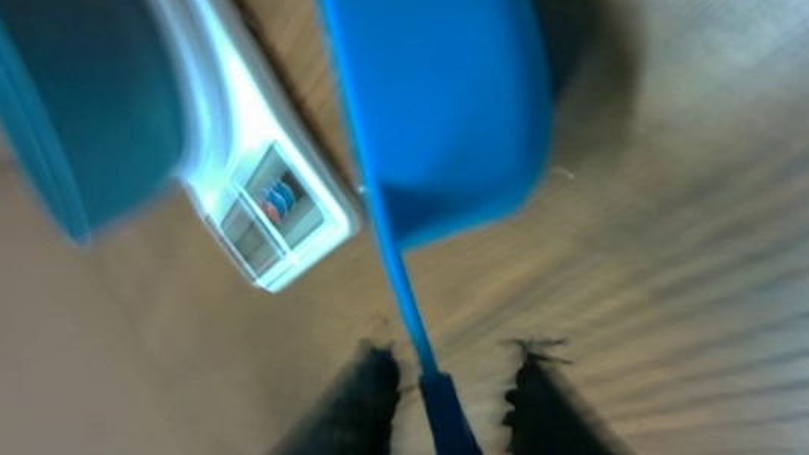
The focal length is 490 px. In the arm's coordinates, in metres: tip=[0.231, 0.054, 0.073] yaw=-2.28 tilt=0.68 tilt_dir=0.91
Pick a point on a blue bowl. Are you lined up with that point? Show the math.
Blue bowl: pixel (78, 72)
Where the gripper would land if it went straight down: (637, 206)
Error right in the picture ≈ -0.214 m
Error up in the picture ≈ 0.027 m
Picture right, in the arm's axes = (cos(yaw), sin(yaw)) = (cos(-2.28), sin(-2.28)) = (-0.651, -0.759)
Picture up, in the arm's axes = (-sin(yaw), cos(yaw)) = (0.759, -0.651)
Move = error right × picture right + error up × picture up = -0.214 × (-0.651, -0.759) + 0.027 × (0.759, -0.651) = (0.160, 0.145) m
New position = tip + move = (0.231, 0.054) + (0.160, 0.145) = (0.391, 0.199) m
Distance to move = √(0.160² + 0.145²) = 0.216 m
Lined up (within 0.02 m)? 0.216 ≥ 0.02, so no
